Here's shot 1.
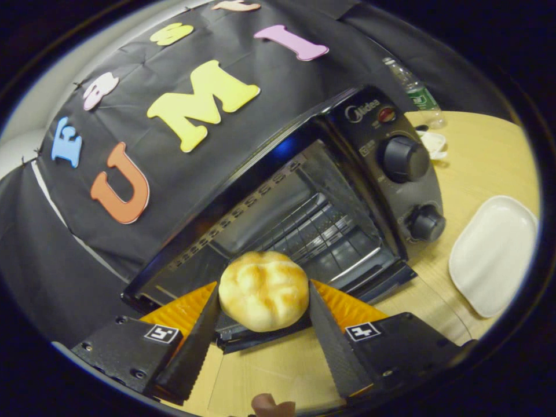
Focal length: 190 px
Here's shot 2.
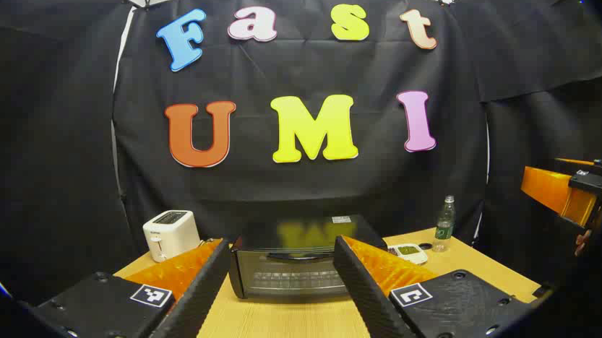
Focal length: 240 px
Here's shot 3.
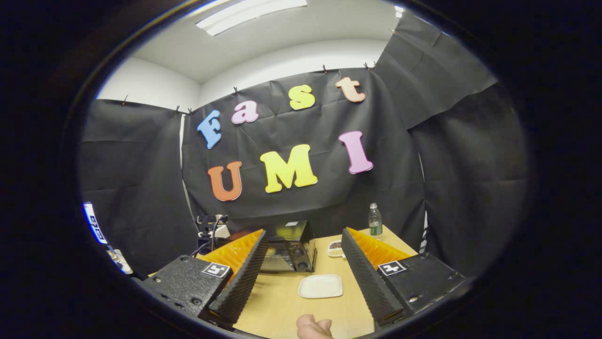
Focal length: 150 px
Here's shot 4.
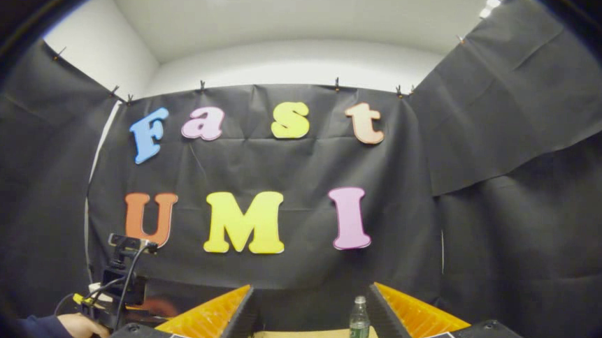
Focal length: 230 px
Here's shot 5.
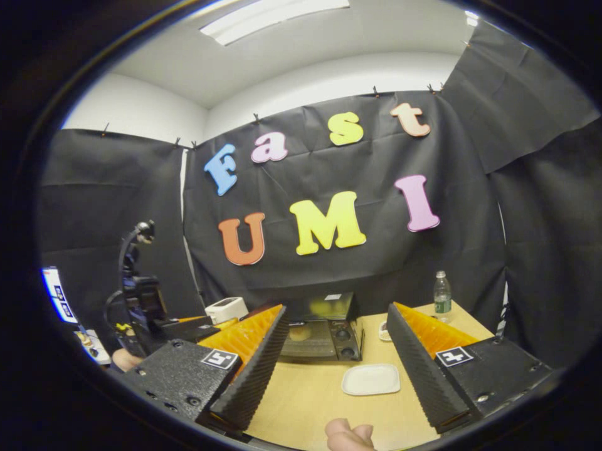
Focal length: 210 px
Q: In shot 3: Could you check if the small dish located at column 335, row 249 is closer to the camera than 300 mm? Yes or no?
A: No
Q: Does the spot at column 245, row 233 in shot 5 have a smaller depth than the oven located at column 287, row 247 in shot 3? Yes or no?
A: No
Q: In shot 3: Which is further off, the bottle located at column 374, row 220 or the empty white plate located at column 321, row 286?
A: bottle
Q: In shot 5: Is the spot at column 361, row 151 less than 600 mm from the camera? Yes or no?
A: No
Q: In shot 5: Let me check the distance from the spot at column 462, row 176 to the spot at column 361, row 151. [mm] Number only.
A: 579
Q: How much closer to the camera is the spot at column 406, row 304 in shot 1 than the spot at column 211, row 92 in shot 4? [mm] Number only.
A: 1096
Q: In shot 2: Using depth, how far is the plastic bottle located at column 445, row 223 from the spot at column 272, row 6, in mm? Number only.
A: 1167
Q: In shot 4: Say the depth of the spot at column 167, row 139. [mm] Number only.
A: 1075
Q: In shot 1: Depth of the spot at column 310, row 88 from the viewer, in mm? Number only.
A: 509
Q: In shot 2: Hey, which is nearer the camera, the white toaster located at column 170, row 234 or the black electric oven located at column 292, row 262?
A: black electric oven
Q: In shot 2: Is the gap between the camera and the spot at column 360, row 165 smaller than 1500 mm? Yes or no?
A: Yes
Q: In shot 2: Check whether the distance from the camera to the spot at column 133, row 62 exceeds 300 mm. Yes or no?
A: Yes
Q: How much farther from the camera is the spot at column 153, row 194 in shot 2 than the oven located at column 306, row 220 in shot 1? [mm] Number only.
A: 492
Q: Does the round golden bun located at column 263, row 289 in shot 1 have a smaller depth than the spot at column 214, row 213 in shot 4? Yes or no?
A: Yes
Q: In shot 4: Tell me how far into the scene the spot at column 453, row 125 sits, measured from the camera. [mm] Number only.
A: 894
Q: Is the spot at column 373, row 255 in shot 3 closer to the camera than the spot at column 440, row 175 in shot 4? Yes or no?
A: Yes
